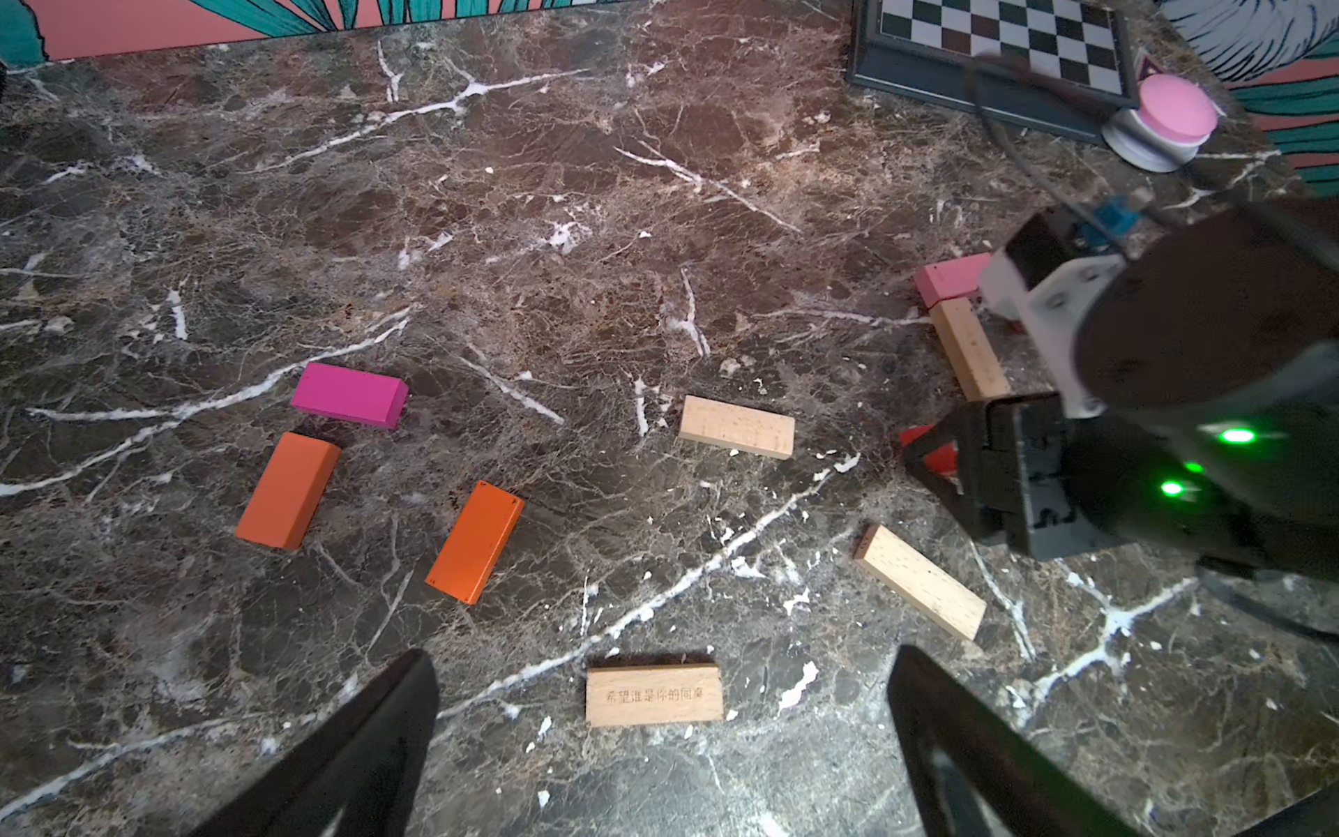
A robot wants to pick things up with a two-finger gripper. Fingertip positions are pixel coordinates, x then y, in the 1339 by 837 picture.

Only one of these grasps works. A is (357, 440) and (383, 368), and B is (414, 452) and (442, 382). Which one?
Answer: A

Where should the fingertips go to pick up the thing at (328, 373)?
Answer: [[285, 391], [419, 423]]

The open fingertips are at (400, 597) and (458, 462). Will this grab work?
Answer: No

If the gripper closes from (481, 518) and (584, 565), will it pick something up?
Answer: No

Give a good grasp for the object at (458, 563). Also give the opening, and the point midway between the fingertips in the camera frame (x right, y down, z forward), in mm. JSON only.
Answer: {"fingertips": [[444, 523], [519, 560]], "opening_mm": 51, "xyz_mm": [-106, 77, 284]}

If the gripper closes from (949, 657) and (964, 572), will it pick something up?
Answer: Yes

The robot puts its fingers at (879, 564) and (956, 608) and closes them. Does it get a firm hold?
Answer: No

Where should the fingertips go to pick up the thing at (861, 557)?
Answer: [[897, 616], [928, 548]]

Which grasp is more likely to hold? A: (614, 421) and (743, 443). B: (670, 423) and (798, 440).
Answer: B

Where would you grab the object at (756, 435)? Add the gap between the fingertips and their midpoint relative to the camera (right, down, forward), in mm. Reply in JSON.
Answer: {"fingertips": [[729, 467], [739, 398]], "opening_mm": 48, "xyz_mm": [53, 16, 320]}

